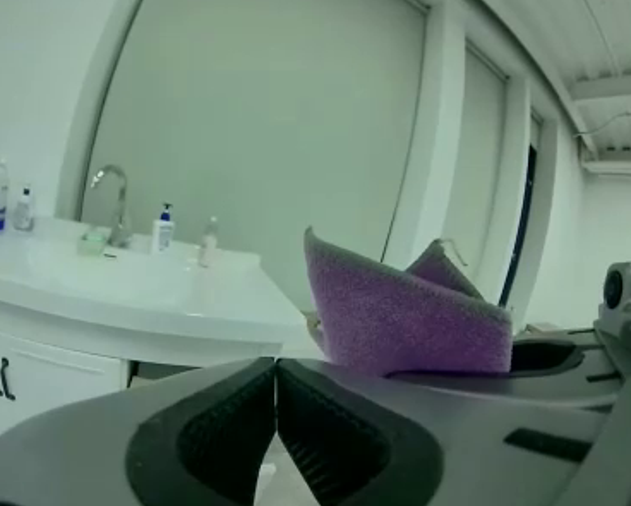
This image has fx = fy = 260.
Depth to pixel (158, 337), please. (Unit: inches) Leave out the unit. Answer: 17.1
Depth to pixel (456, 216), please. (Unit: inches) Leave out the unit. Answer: 66.9
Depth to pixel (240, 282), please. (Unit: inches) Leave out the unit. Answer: 28.7
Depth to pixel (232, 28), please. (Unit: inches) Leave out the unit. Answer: 33.6
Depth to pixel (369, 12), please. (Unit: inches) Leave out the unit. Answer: 43.8
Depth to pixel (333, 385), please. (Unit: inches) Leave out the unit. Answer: 3.1
